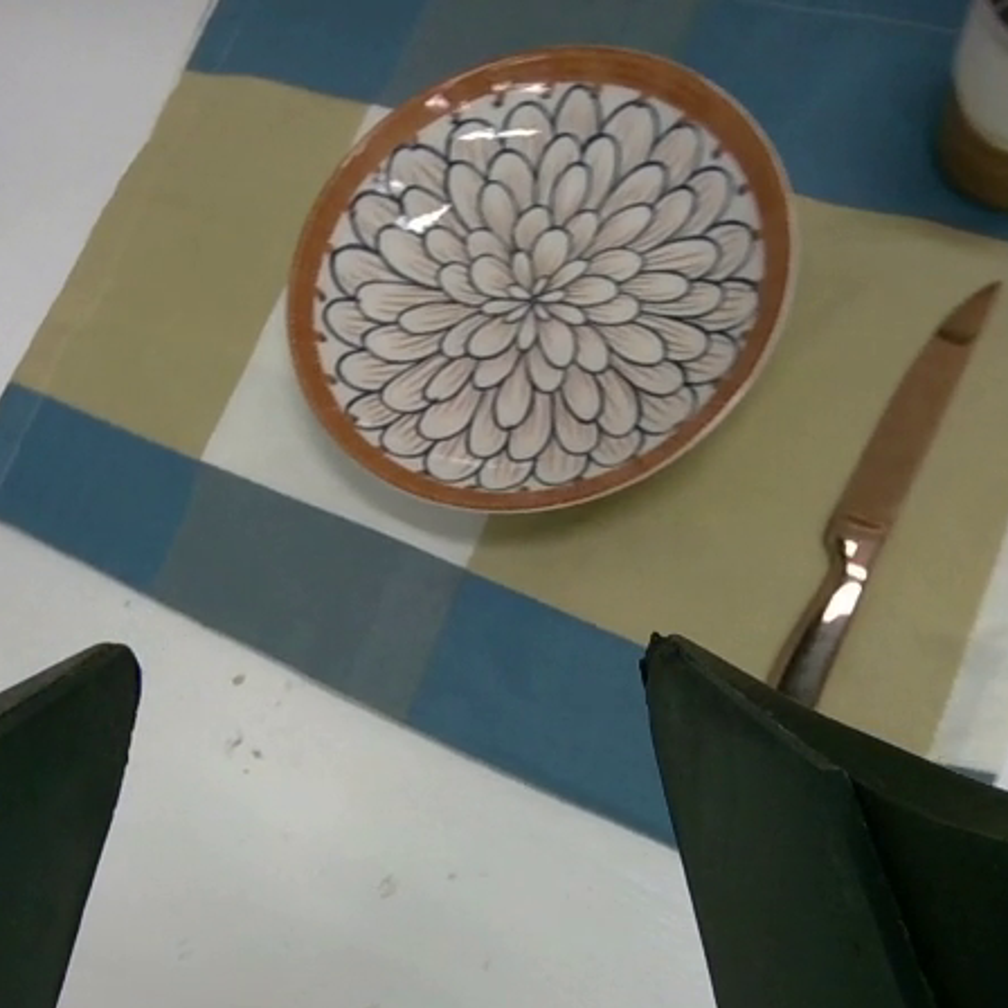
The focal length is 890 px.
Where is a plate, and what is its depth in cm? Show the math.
Pixel: (541, 275)
Endpoints: (286, 323), (792, 239)
Size in the image = √((792 - 286)² + (323 - 239)²) = 513 px
Physical size ≈ 20.2 cm
Distance = focal length × physical size / size in the image = 890 × 20.2 / 513 = 35.0 cm
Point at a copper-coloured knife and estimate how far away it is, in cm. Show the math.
Pixel: (878, 496)
Endpoints: (852, 472), (906, 495)
Size in the image = √((906 - 852)² + (495 - 472)²) = 59 px
Physical size ≈ 2.0 cm
Distance = focal length × physical size / size in the image = 890 × 2.0 / 59 = 30.2 cm
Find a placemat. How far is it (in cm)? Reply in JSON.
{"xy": [147, 293], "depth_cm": 44.8}
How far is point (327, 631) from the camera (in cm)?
37.5
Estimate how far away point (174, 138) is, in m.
0.470
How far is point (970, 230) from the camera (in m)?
0.335
